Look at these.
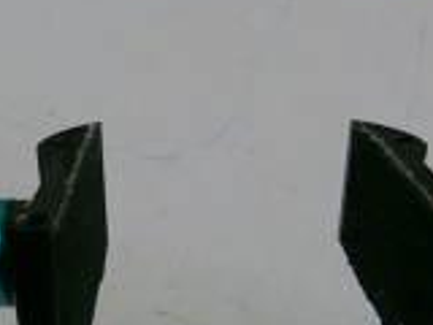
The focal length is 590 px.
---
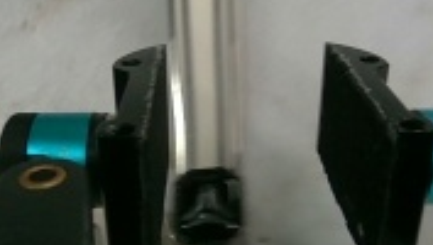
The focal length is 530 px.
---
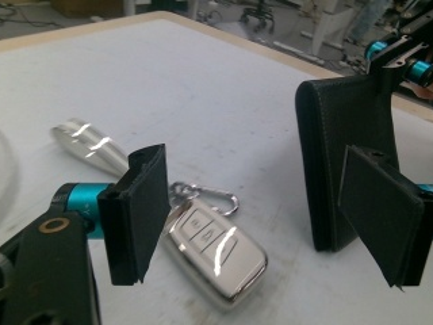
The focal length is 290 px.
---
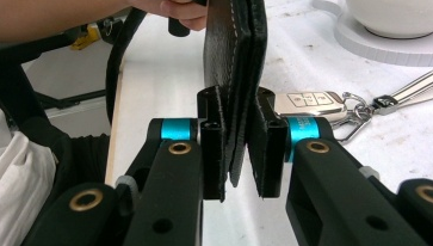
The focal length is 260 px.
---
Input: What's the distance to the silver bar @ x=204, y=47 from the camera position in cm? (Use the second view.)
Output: Around 14.0 cm
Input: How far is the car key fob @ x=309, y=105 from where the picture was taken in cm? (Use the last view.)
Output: Around 23.4 cm
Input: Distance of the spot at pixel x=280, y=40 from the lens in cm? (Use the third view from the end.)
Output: Around 14.8 cm
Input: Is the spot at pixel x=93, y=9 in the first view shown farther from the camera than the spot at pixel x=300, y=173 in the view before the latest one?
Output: Yes
